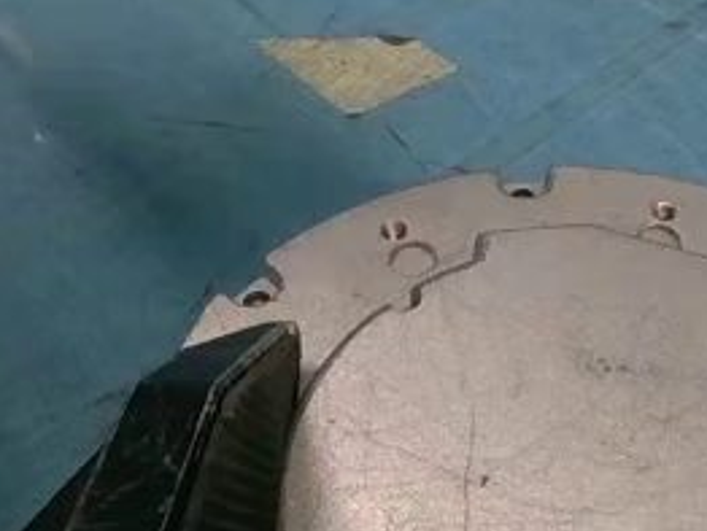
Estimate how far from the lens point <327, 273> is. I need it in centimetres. Roughly 11.7cm from the viewpoint.
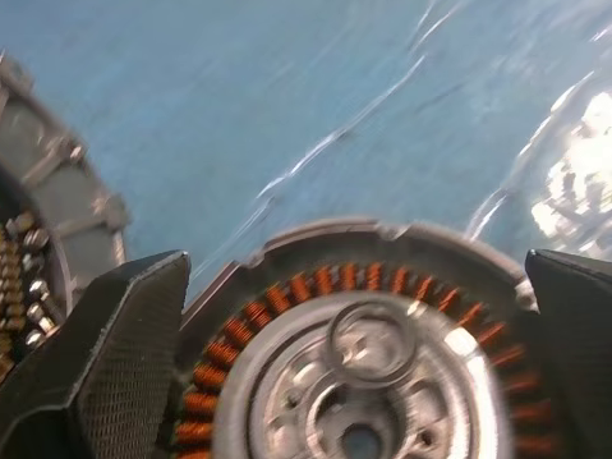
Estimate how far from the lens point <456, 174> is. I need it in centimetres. Roughly 18.2cm from the viewpoint.
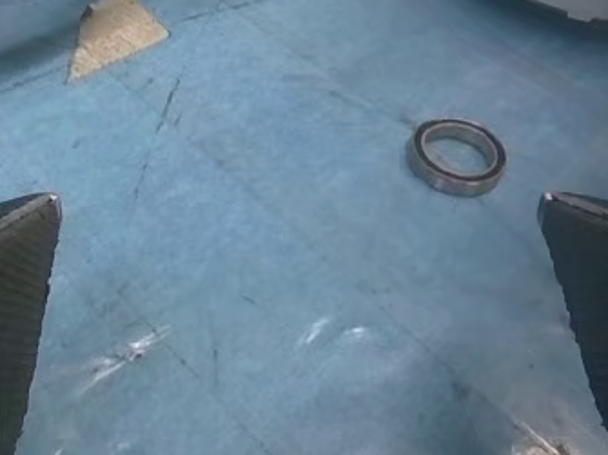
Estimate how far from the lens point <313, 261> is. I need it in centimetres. Roughly 13.5cm from the viewpoint.
